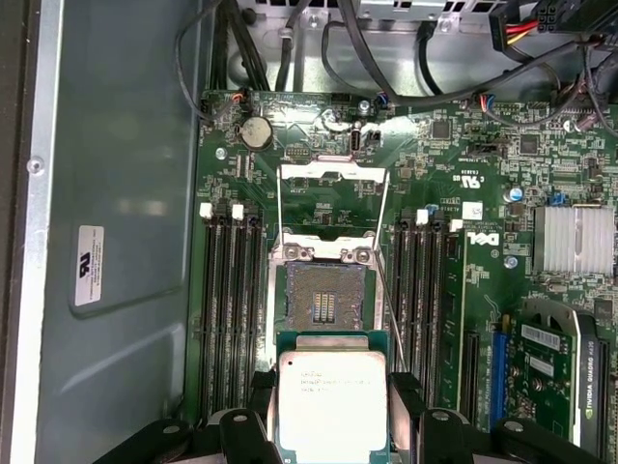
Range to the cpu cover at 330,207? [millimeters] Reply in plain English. 255 millimetres or so.
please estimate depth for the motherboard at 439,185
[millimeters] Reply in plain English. Roughly 253 millimetres from the viewpoint.
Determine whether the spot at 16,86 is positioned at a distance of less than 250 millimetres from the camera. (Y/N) Y
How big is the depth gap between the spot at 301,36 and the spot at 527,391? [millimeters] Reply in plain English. Roughly 62 millimetres farther from the camera.
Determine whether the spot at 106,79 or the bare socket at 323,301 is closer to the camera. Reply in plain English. The spot at 106,79 is closer.
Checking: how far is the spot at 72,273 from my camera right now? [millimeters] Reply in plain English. Approximately 137 millimetres.
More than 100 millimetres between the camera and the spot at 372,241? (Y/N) Y
